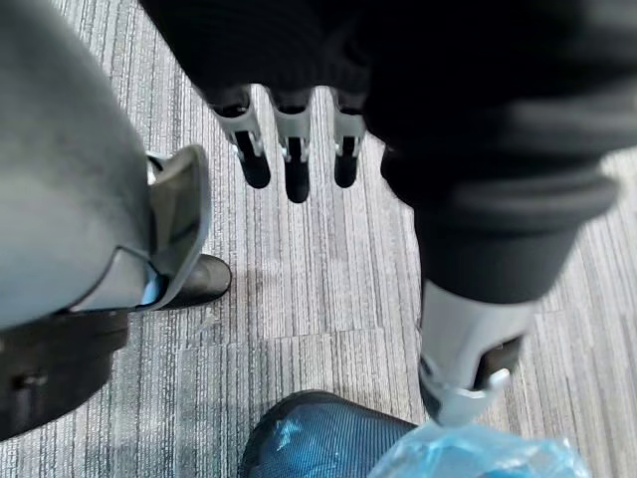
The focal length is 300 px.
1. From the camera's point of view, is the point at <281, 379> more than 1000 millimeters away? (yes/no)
no
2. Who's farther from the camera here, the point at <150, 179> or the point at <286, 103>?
the point at <150, 179>
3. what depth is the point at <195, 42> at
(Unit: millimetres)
63 millimeters
